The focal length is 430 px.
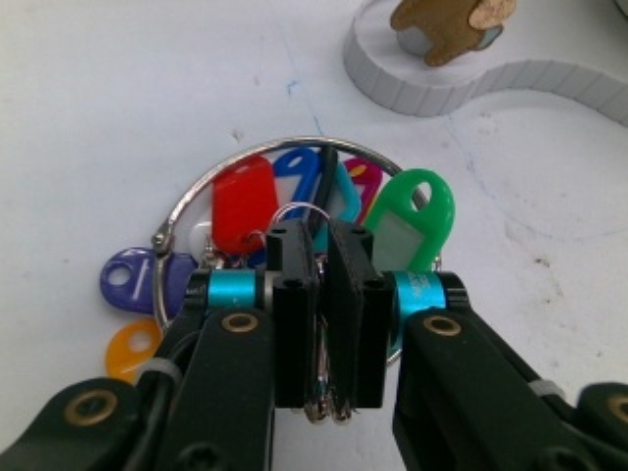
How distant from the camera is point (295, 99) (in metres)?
0.176

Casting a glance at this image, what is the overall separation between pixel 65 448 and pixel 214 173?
111 mm

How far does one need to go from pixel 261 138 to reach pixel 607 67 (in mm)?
149

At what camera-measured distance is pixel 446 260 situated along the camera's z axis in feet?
0.517

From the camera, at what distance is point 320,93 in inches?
7.06

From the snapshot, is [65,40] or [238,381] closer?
[238,381]

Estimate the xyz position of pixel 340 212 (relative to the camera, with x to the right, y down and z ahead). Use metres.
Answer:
(0.009, -0.008, 0.145)

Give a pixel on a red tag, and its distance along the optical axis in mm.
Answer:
(244,203), 131 mm

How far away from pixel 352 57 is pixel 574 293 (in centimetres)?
12.4

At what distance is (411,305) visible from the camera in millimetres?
81

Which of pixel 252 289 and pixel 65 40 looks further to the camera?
pixel 65 40

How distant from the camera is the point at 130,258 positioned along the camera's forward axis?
0.434 ft

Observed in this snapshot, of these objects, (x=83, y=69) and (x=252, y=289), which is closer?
(x=252, y=289)

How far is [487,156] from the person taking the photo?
0.181 metres

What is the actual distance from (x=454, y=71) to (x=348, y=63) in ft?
0.141

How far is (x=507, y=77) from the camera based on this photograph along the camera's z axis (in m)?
0.190

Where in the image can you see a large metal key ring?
(197, 193)

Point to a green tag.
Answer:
(411,222)

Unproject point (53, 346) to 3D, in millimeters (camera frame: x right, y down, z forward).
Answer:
(-80, 34, 124)

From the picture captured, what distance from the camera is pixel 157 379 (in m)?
0.061
